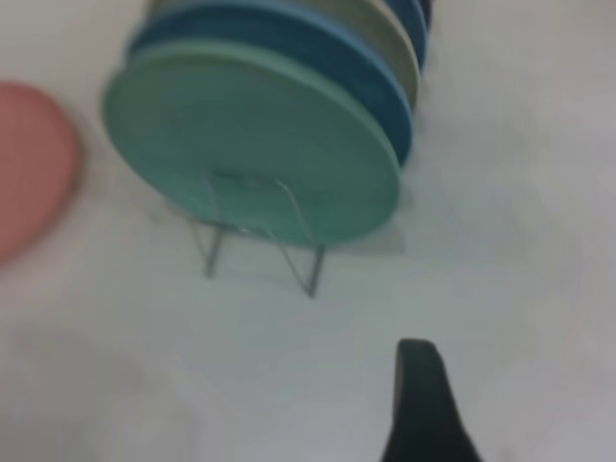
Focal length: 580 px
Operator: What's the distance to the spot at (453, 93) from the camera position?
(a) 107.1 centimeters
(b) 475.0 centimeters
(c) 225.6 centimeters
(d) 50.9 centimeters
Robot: (d)
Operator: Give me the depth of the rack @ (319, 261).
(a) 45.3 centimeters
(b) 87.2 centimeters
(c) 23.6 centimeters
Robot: (a)
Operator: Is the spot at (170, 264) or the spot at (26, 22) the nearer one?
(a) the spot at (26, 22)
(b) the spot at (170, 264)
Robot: (b)
